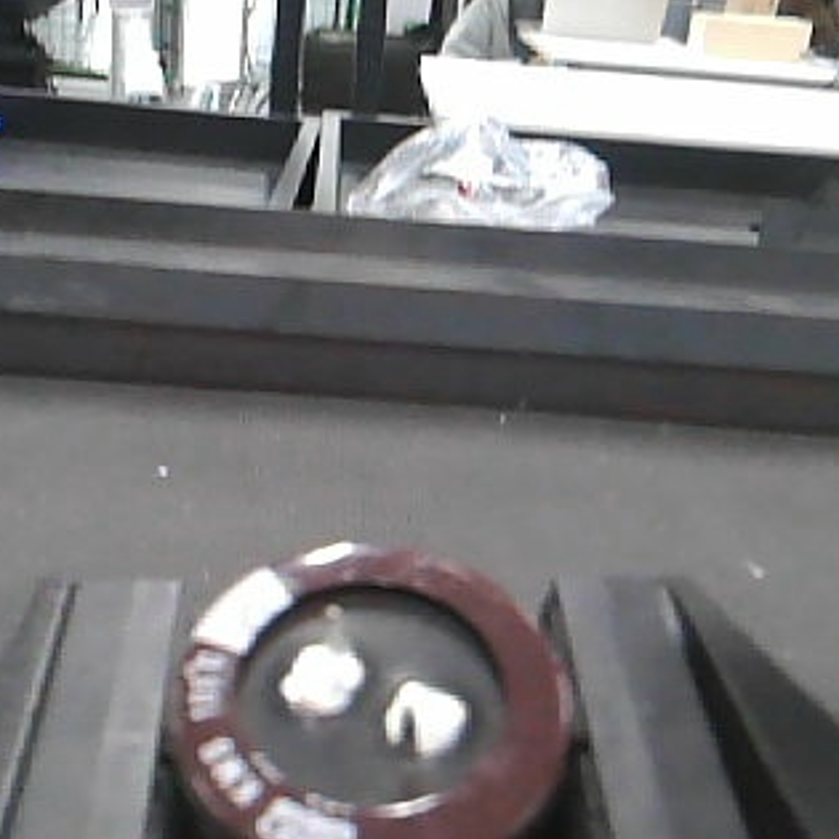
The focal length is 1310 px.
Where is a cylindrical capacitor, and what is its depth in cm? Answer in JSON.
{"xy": [368, 704], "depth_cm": 9.8}
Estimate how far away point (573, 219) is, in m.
1.531
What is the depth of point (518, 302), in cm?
78.2
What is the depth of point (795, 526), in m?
0.701
